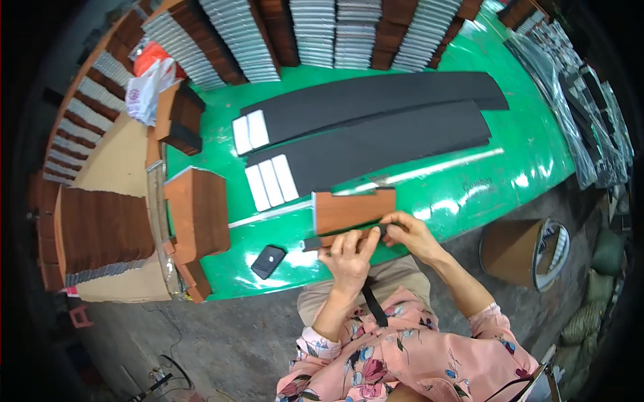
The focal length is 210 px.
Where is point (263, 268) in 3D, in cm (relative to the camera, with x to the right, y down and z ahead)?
(-13.2, 12.8, 36.7)

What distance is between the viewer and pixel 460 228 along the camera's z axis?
383mm

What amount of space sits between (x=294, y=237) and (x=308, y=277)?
8.3 centimetres

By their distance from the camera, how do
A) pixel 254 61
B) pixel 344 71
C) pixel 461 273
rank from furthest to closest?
pixel 344 71
pixel 254 61
pixel 461 273

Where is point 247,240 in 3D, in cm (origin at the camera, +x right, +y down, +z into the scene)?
(-16.9, 7.7, 38.7)

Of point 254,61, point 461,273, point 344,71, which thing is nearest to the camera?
point 461,273

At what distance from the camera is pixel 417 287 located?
1.501ft

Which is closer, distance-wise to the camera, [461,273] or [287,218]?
[461,273]

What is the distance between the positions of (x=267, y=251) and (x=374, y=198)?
0.729 feet

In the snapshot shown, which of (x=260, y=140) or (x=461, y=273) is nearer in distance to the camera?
(x=461, y=273)

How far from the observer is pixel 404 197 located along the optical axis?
0.398m

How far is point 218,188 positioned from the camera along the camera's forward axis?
375 millimetres

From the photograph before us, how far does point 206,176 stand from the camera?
33.0 cm

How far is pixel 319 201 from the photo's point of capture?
14.35 inches

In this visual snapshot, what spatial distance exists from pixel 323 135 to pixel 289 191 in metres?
0.127

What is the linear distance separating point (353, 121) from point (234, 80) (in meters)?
0.322

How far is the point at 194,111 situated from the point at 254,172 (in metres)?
0.257

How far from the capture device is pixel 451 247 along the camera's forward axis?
45.81 inches

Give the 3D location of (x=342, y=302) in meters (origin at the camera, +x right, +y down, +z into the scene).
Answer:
(0.020, 0.181, 0.339)

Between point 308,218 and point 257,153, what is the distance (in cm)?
16.9

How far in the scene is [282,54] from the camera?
1.249ft

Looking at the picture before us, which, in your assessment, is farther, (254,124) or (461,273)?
(254,124)

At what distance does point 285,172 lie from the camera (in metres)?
0.378
